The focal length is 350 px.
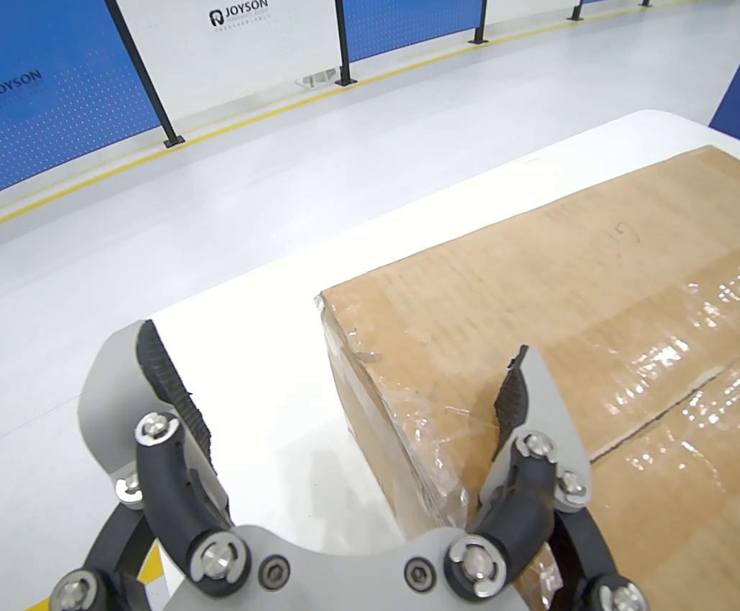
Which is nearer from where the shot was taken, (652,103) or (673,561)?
(673,561)

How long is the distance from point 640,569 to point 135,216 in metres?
2.228

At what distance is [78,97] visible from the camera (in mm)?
1959

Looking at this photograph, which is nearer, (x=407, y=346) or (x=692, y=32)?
(x=407, y=346)

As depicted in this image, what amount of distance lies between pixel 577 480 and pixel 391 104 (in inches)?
112.30

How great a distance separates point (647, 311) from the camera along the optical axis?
131 millimetres

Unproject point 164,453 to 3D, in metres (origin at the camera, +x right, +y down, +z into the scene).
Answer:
(-0.043, 0.031, 0.066)

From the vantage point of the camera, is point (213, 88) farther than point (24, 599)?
Yes

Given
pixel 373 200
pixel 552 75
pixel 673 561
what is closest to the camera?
pixel 673 561

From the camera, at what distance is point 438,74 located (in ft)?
9.476

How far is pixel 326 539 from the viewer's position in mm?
229

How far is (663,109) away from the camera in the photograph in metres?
2.299

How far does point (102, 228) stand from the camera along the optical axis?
1.740 metres

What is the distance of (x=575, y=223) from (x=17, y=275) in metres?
2.278

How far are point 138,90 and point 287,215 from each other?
4.920 ft

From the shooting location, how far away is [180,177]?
6.676ft

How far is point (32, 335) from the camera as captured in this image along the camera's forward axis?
125.8 centimetres

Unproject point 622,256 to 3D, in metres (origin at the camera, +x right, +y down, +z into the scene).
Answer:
(0.106, -0.021, 0.151)

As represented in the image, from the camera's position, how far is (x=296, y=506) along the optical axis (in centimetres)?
24.4

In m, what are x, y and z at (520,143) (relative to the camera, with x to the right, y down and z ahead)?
(0.843, -0.910, 2.043)

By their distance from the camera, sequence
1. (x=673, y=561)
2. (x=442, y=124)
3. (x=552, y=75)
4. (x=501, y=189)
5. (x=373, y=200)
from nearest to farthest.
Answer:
(x=673, y=561), (x=501, y=189), (x=373, y=200), (x=442, y=124), (x=552, y=75)

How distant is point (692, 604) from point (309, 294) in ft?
1.185

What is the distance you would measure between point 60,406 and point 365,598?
57.71 inches
